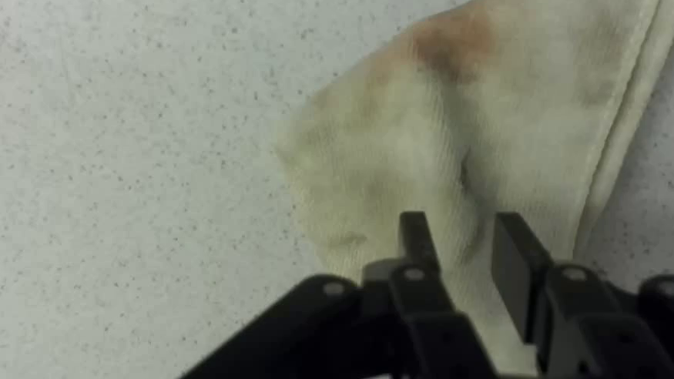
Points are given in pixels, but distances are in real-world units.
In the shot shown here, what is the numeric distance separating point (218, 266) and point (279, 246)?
1.38 inches

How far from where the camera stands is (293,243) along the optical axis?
0.935 ft

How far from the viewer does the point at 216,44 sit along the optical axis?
0.853 ft

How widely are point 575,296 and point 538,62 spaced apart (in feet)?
0.429

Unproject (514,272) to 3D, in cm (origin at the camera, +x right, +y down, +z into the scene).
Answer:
(4.6, 2.2, 14.7)

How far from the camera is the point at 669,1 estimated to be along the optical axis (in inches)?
8.12

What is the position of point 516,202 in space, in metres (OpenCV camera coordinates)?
(0.077, 0.005, 0.240)

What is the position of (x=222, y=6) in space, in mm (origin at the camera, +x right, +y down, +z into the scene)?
(-51, -82, 254)

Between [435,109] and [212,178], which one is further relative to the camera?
[212,178]

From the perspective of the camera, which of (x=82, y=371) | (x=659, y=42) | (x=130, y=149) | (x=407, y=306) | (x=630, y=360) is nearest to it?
(x=630, y=360)

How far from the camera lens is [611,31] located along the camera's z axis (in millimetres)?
213

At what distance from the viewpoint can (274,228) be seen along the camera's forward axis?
0.284 metres

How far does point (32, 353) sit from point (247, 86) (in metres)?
0.206

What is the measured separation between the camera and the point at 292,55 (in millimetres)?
256

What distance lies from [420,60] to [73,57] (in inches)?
6.57

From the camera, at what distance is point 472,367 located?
90 mm

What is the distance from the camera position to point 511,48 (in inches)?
8.74

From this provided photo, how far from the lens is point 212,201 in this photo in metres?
0.285

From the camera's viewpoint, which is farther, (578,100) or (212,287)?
(212,287)

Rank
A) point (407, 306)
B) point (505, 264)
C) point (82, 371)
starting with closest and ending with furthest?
point (407, 306), point (505, 264), point (82, 371)

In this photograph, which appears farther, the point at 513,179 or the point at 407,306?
the point at 513,179

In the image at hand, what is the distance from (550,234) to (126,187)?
206 mm

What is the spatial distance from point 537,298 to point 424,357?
0.051 meters
